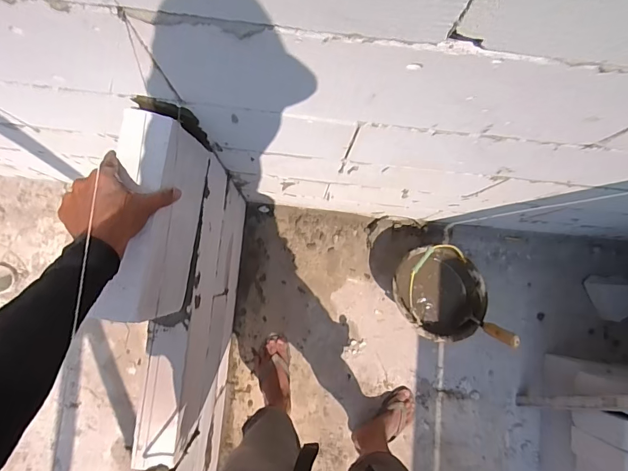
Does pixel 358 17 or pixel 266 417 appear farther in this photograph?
pixel 266 417

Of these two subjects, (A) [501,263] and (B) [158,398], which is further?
(A) [501,263]

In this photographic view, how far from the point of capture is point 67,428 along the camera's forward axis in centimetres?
125.5

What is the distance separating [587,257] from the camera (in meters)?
1.358

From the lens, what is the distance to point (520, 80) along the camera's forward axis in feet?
1.424

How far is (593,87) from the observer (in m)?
0.421

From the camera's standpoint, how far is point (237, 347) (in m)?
1.326

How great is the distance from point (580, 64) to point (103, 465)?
1549 millimetres

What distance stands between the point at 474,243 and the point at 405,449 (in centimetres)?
71.1

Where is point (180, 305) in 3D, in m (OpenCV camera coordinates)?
(-0.240, 0.126, 0.729)

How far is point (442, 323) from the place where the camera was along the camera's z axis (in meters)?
1.248

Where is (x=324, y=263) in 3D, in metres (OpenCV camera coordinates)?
(0.037, 0.096, 1.378)

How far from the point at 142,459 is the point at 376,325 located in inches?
32.54

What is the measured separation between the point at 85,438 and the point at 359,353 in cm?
90.0

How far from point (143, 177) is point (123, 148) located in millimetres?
50

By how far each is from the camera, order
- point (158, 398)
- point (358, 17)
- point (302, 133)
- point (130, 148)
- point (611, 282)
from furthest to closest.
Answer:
point (611, 282) > point (158, 398) > point (302, 133) > point (130, 148) > point (358, 17)

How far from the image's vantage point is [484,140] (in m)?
0.600

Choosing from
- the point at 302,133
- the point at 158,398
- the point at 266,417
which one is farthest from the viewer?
the point at 266,417

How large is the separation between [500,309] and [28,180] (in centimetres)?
162.2

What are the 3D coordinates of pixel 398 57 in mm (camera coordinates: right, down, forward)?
(86, -182, 413)

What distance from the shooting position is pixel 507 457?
1.337 m

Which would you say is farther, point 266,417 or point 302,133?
point 266,417

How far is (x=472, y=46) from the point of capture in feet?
1.269
